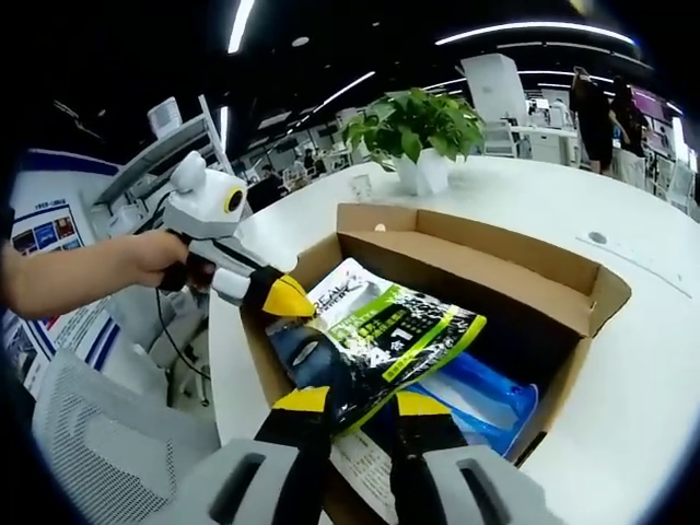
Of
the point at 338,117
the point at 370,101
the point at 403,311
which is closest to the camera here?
the point at 403,311

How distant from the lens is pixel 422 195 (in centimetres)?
58.8

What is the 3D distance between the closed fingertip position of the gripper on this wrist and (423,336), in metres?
0.037

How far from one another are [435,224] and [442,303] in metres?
0.224

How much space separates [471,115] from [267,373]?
26.19 inches

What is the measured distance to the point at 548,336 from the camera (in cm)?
10.3

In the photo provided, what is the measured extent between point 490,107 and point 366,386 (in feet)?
18.580

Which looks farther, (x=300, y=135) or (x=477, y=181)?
(x=300, y=135)

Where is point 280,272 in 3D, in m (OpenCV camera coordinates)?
(-0.079, -0.009, 0.222)

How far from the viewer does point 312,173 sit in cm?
507.7

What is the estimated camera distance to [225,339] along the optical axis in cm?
34.8

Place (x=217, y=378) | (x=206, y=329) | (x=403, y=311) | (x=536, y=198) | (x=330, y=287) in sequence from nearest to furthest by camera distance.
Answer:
(x=403, y=311), (x=330, y=287), (x=217, y=378), (x=536, y=198), (x=206, y=329)

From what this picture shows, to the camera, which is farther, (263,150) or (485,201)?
(263,150)

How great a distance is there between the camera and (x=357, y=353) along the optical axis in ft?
0.481

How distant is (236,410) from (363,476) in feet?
0.684

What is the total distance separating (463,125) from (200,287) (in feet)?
1.972

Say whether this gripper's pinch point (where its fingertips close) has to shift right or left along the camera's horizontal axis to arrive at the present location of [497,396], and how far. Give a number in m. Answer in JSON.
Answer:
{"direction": "right", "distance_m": 0.077}

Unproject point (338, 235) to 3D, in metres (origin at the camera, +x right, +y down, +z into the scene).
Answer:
(-0.028, -0.059, 0.294)

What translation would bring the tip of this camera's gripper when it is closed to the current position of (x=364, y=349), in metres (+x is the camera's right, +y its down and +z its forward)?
(-0.008, -0.011, 0.020)

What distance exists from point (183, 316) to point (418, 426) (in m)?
1.826

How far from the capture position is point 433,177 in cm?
55.0

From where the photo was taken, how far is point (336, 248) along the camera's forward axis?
30.3 centimetres

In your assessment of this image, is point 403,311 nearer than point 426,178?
Yes

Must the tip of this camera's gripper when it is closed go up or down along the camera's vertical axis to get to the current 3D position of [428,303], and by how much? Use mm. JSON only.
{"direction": "up", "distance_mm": 40}

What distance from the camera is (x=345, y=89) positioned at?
13.671ft

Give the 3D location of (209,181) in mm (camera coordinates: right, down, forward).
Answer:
(-138, -92, 165)

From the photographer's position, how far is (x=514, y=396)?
109 millimetres
